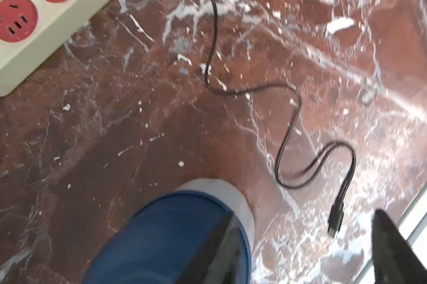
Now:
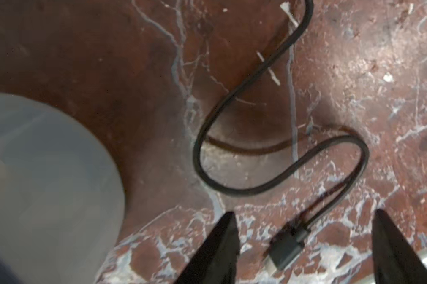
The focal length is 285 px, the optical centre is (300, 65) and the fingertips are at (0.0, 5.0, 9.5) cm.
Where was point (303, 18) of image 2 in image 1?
[298, 101]
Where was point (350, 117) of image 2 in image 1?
[338, 136]
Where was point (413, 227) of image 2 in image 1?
[400, 185]
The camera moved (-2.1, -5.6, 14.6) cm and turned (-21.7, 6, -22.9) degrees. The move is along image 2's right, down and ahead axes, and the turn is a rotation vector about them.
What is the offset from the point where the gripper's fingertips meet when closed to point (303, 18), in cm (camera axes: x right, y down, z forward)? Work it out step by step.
Same point in image 1: (298, 101)
Lens distortion: small, but non-square pixels can throw off triangulation
Depth by eye ≈ 10.1 cm
Right of the camera = (x − centre x) × depth ÷ focal length = (303 − 300) × 10.1 ÷ 285 = 0.1 cm
Down from the camera = (y − centre y) × depth ÷ focal length = (18 − 65) × 10.1 ÷ 285 = -1.7 cm
Offset = (right, down, depth) − fingertips = (0.1, -1.7, 10.1) − (0.0, 5.0, 9.5) = (0.1, -6.7, 0.6) cm
Between the fingers? no
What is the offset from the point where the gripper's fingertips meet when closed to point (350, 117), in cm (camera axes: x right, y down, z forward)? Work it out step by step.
Same point in image 1: (338, 136)
Lens distortion: small
Without the rotation = (338, 136) rotated by (21.7, -6, 22.9) degrees = (299, 32)
Disparity in y = 32 − 117 = -85 px
Pixels from centre = 32 − 65 = -33 px
Depth = (focal length × move down − pixels from centre × move ahead) ÷ disparity = (285 × (-5.6) − (-33) × 14.6) ÷ (-85) = (-1596 − (-481.8)) ÷ (-85) = -1114.2 ÷ (-85) = 13.1 cm
Right of the camera = (x − centre x) × depth ÷ focal length = (350 − 300) × 13.1 ÷ 285 = 2.3 cm
Down from the camera = (y − centre y) × depth ÷ focal length = (117 − 65) × 13.1 ÷ 285 = 2.4 cm
Offset = (right, down, depth) − fingertips = (2.3, 2.4, 13.1) − (0.0, 5.0, 9.5) = (2.3, -2.6, 3.6) cm
Between the fingers? no
